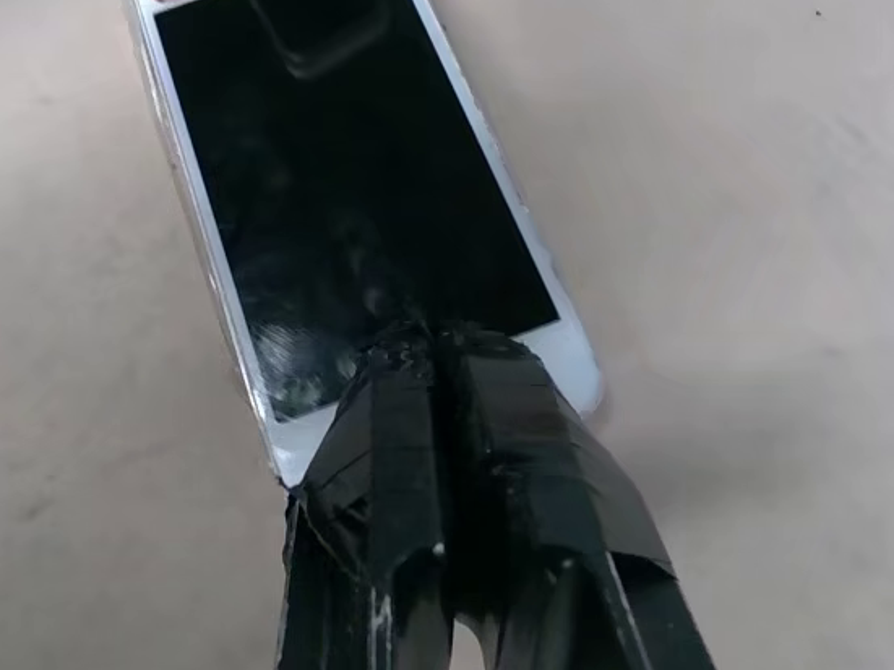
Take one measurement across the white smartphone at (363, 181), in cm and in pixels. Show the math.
Physical size: about 6.0 cm
Edge pixels: (199, 240), (494, 136)
Apparent size = sqrt((494 - 199)^2 + (240 - 136)^2) = 313 px
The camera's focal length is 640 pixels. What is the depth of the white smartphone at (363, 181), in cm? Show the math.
Distance from the camera = focal length * physical size / apparent size = 640 * 6.0 / 313 = 12.3 cm
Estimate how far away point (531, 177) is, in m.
0.125
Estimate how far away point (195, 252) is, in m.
0.125
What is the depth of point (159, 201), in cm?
12.8
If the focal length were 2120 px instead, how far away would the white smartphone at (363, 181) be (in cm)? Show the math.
Distance from the camera = focal length * physical size / apparent size = 2120 * 6.0 / 313 = 40.6 cm
